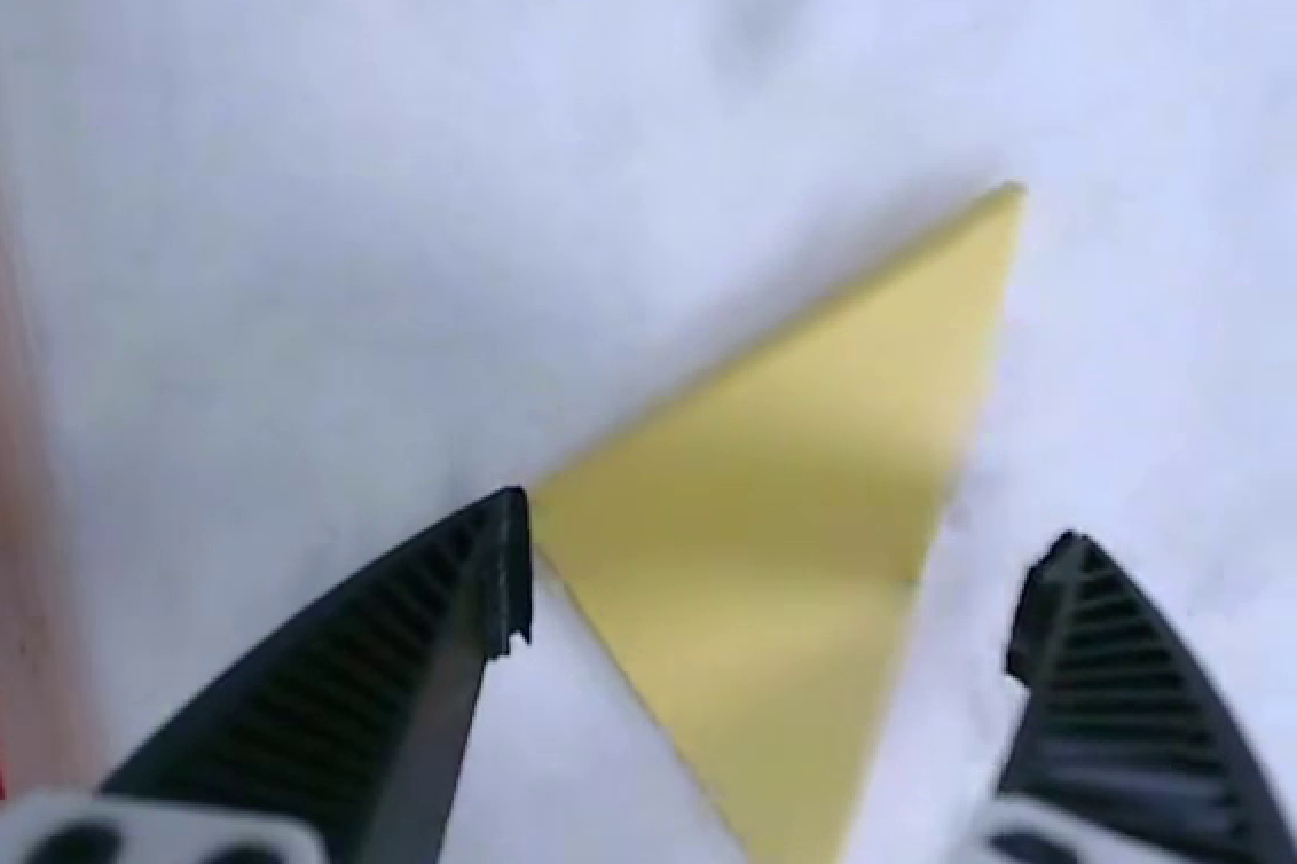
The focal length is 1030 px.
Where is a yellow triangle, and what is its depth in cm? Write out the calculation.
Location: (739, 542)
Edges: (596, 451), (923, 551)
Apparent size = √((923 − 596)² + (551 − 451)²) = 342 px
True size ≈ 4.2 cm
Distance = focal length × true size ÷ apparent size = 1030 × 4.2 ÷ 342 = 12.6 cm
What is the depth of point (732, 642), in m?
0.13
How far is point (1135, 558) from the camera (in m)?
0.13
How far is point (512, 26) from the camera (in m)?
0.12
